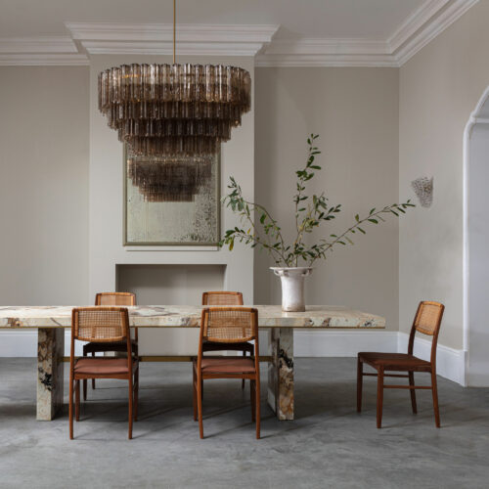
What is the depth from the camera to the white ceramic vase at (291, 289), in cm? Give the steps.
Opposite edges: (291, 266), (291, 312)
Real size parallel to the image plane: about 31.8 cm
Size in pixels = 312 - 266 = 46 px
Focal length: about 560 px
Depth = focal length * real size / size in pixels = 560 * 31.8 / 46 = 387.1 cm
